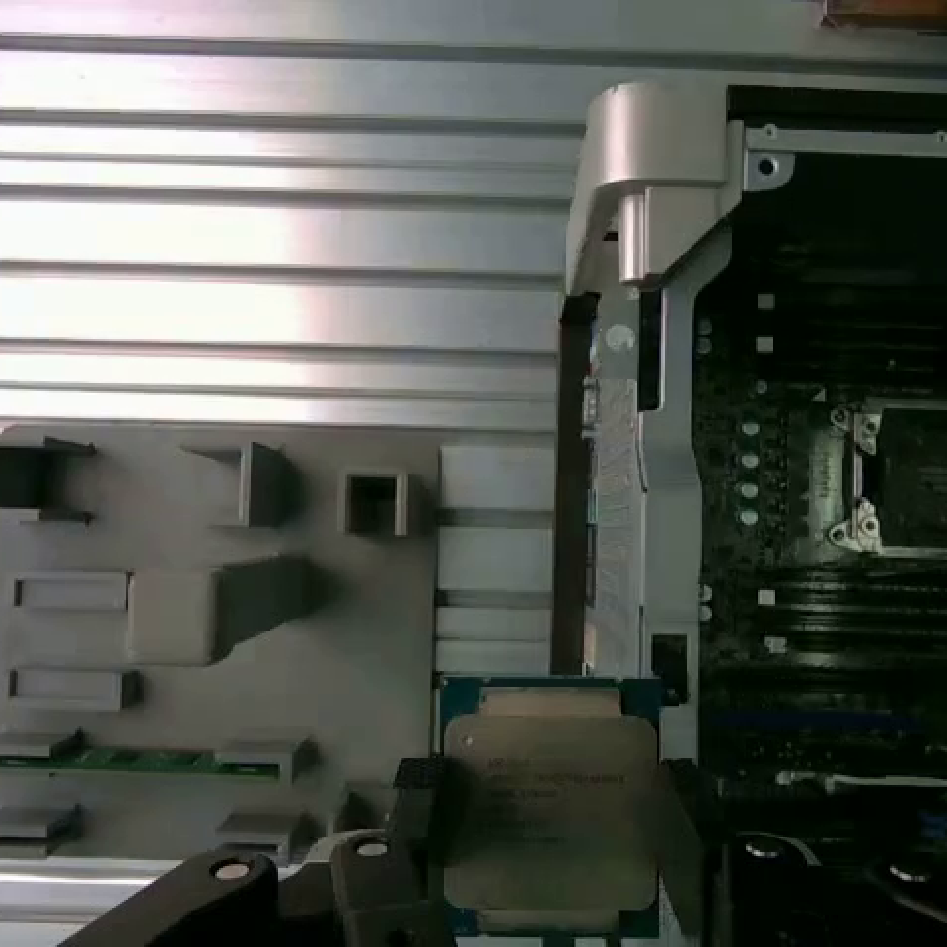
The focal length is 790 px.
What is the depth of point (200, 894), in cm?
9.7
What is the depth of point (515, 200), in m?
0.397
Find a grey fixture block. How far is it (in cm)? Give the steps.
Location: (36, 689)
Edge pixels: (10, 688), (139, 693)
Size in pixels = √((139 - 10)² + (693 - 688)²) = 129 px
True size ≈ 5.9 cm
Depth = focal length × true size / size in pixels = 790 × 5.9 / 129 = 36.1 cm
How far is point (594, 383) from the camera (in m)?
0.357
